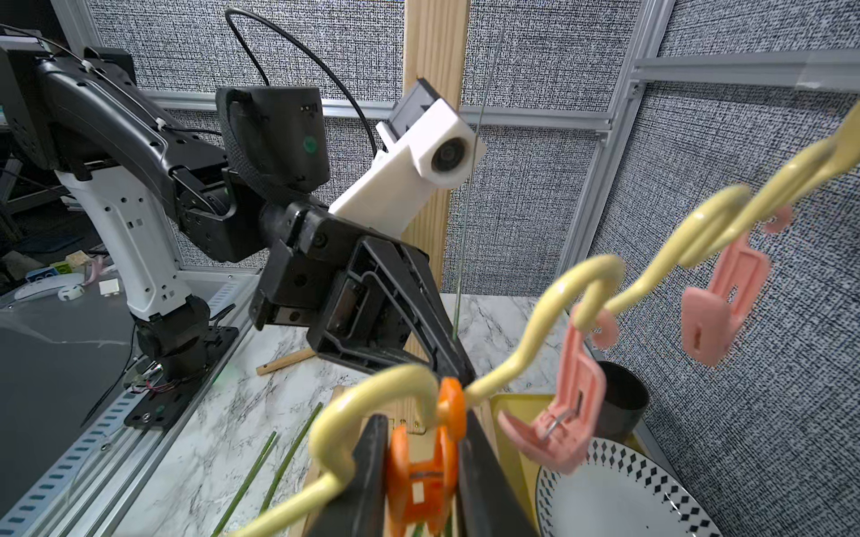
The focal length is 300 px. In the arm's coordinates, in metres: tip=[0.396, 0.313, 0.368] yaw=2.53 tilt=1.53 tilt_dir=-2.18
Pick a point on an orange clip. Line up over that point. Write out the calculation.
Orange clip: pixel (419, 479)
Going straight down, the gripper lands: below the picture
Offset right in the picture ≈ -0.002 m
Offset up in the picture ≈ -0.018 m, after correcting for the viewing angle (in raw pixels, the point is above the landing spot)
Picture right, in the arm's axes = (cos(yaw), sin(yaw)) = (cos(2.53), sin(2.53)) = (-0.819, 0.574)
Picture up, in the arm's axes = (-sin(yaw), cos(yaw)) = (-0.574, -0.819)
Move = offset right * picture right + offset up * picture up = -0.002 * (-0.819, 0.574) + (-0.018) * (-0.574, -0.819) = (0.012, 0.014) m
New position = tip + move = (0.396, 0.313) + (0.012, 0.014) = (0.408, 0.327) m
Distance to move = sqrt(0.012^2 + 0.014^2) = 0.018 m
Already lined up (within 0.02 m)? 0.018 < 0.02, so yes
